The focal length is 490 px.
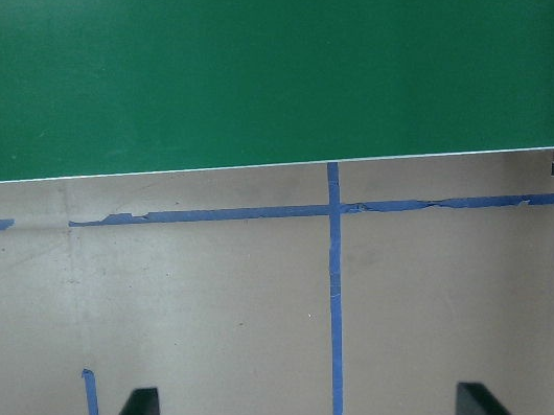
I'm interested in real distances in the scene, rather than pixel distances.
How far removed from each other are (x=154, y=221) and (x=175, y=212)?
0.02m

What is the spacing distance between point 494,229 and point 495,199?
0.095ft

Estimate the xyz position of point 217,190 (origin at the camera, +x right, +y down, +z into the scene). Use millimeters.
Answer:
(-55, -15, 450)

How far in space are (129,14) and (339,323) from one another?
12.84 inches

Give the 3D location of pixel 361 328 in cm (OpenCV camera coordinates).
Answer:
(8.2, 11.8, 47.3)

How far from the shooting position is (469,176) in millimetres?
454

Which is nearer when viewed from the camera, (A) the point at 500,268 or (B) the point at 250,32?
(B) the point at 250,32

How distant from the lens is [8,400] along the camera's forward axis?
1.557ft

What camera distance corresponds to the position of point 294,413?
1.588 ft

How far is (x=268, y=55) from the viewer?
1.199 feet

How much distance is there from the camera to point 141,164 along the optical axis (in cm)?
37.1

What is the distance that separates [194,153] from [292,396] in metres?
0.27

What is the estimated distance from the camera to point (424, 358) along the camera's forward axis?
47.9 cm

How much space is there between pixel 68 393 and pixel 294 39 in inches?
15.59

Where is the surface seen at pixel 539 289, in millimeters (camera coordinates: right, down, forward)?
(254, 79, 471)

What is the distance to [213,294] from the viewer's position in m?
0.46

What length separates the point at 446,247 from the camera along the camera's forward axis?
46.3 centimetres

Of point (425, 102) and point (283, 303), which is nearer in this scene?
point (425, 102)

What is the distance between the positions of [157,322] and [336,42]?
0.30 metres

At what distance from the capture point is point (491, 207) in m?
0.46

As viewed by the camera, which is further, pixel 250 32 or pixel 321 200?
pixel 321 200
